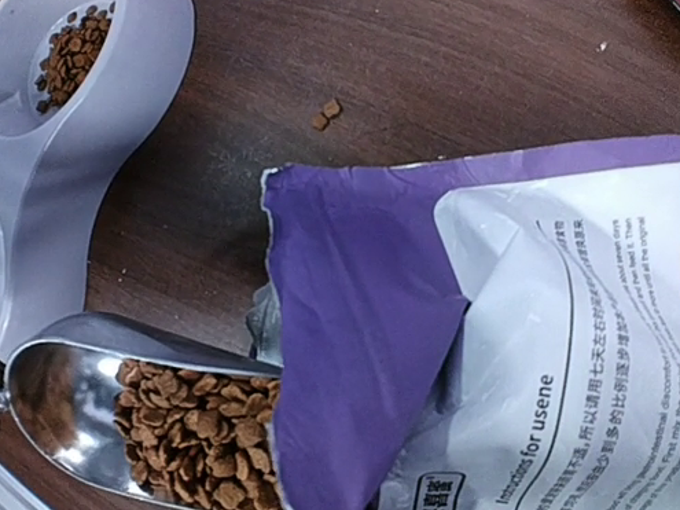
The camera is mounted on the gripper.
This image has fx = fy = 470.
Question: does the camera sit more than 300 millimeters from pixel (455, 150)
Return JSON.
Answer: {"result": false}

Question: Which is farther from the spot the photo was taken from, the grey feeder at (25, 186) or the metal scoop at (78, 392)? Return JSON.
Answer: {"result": "grey feeder"}

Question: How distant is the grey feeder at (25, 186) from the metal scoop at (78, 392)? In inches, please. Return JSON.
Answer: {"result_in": 5.7}

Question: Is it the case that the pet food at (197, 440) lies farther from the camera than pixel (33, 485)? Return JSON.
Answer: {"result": false}

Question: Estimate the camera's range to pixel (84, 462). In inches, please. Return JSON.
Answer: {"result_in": 4.9}

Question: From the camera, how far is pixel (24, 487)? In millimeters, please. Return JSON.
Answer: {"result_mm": 267}

